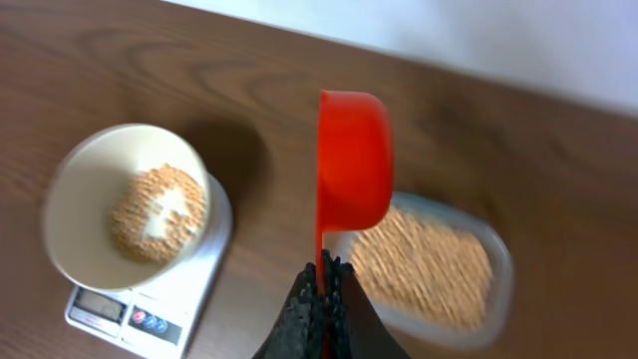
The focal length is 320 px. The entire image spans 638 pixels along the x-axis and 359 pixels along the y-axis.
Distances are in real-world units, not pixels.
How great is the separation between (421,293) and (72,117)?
0.523 metres

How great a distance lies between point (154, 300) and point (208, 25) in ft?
1.286

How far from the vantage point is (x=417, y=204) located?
0.330 m

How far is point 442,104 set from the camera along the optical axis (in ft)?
1.417

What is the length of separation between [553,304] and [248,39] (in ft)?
1.706

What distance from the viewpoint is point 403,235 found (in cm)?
34.5

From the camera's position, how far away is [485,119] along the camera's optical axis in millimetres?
424

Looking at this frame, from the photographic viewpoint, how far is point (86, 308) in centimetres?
37.6

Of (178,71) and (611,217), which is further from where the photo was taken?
(178,71)

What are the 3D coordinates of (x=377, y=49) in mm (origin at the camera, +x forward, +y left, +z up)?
(455, -87, 181)

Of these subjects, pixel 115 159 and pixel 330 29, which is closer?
pixel 115 159

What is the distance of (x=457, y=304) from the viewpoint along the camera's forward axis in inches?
12.52

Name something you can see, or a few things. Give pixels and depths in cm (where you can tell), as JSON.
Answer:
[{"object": "red scoop", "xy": [354, 170]}, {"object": "bowl", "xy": [128, 203], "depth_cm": 38.0}]

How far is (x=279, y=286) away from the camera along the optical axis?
0.384 metres

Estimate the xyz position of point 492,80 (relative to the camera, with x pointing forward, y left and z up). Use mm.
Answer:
(436, -241, 133)

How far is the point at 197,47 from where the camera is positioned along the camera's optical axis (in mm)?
480

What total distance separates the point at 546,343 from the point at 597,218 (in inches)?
6.33

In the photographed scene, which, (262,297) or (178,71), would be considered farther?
(178,71)
